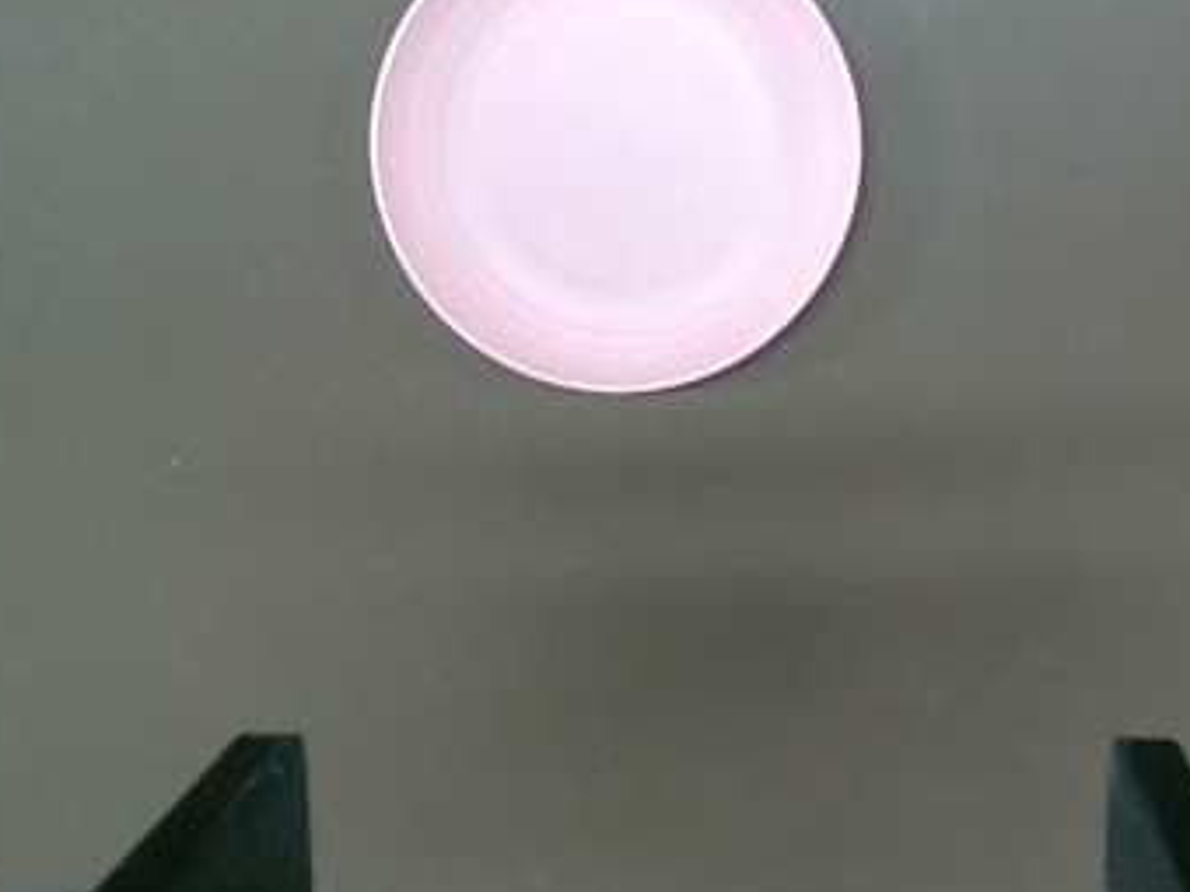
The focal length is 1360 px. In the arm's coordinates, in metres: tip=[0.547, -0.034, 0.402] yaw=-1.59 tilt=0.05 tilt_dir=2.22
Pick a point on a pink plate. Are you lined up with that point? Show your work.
Pink plate: at (614, 134)
Spot straight below the gripper: (808, 301)
Gap right in the image ≈ -0.079 m
Gap up in the image ≈ 0.066 m
Image right, in the arm's axes = (cos(yaw), sin(yaw)) = (cos(-1.59), sin(-1.59)) = (-0.019, -1.000)
Image up, in the arm's axes = (-sin(yaw), cos(yaw)) = (1.000, -0.019)
Move = gap right × image right + gap up × image up = -0.079 × (-0.019, -1.000) + 0.066 × (1.000, -0.019) = (0.068, 0.078) m
New position = tip + move = (0.547, -0.034) + (0.068, 0.078) = (0.615, 0.044) m
Length of the move = √(0.068² + 0.078²) = 0.103 m
Lined up (within 0.02 m)? 0.103 ≥ 0.02, so no
